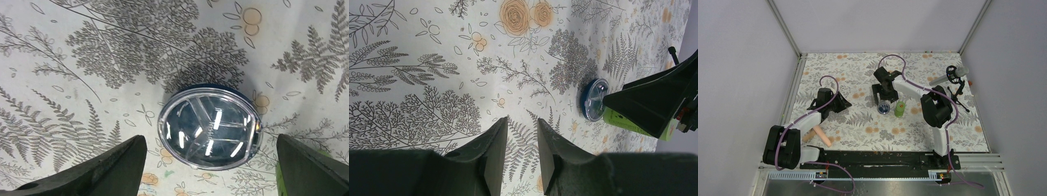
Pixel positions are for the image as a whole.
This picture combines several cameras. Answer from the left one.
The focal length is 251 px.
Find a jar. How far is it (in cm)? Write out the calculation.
Pixel: (209, 127)
Endpoints: (158, 126), (260, 130)
Size in pixels = √((260 − 158)² + (130 − 126)²) = 102 px
Actual size ≈ 7.4 cm
Depth = focal length × actual size / size in pixels = 251 × 7.4 / 102 = 18.2 cm
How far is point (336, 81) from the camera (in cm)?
16.4
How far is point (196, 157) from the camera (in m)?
0.19
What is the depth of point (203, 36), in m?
0.16
